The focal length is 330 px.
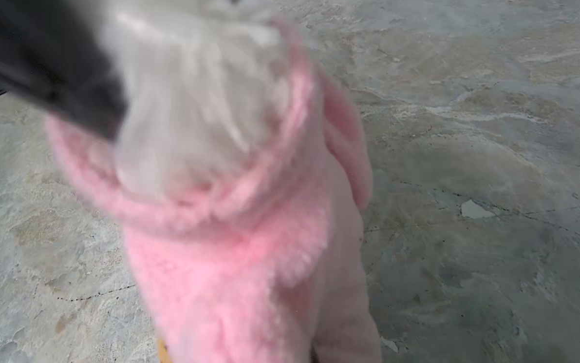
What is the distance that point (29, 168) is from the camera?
36.7 centimetres

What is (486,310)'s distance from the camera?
0.222 metres

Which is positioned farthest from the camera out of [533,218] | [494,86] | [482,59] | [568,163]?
[482,59]

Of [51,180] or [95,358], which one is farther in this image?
[51,180]

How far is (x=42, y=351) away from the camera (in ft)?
0.797

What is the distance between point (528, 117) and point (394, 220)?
157mm

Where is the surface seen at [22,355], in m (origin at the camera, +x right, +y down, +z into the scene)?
(-0.202, 0.121, 0.244)

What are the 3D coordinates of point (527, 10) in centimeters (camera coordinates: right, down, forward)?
(27.7, -19.0, 39.4)

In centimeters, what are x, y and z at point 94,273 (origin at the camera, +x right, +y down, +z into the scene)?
(-16.6, 7.3, 27.4)

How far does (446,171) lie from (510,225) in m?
0.055

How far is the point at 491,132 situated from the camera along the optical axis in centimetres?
30.0

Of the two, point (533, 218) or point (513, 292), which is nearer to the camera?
point (513, 292)

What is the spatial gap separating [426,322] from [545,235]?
10.2 centimetres

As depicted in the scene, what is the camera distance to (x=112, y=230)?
0.979 feet

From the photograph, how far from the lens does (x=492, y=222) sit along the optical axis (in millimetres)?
254

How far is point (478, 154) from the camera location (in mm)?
288

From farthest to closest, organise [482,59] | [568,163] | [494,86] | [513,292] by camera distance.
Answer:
1. [482,59]
2. [494,86]
3. [568,163]
4. [513,292]

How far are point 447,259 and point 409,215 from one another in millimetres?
38

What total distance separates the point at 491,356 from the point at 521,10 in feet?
1.227

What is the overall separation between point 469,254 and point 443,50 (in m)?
0.232

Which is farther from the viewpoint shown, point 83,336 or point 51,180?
point 51,180

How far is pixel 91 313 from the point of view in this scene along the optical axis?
0.837 feet

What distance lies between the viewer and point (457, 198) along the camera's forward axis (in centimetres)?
26.8
